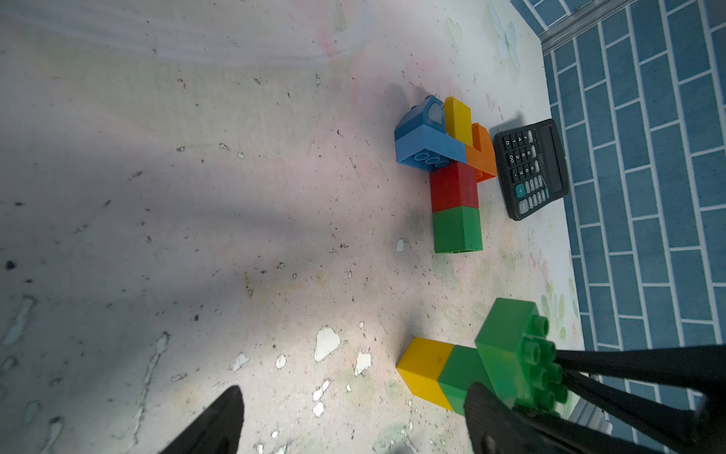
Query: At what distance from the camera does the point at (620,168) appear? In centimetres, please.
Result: 52.2 cm.
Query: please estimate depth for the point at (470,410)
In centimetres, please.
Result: 8.8 cm.
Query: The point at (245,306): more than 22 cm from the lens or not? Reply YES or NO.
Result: NO.
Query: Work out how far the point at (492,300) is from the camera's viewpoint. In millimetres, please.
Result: 310 mm.
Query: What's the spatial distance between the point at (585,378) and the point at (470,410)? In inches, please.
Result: 3.6 in.
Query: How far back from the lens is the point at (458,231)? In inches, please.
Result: 9.1 in.
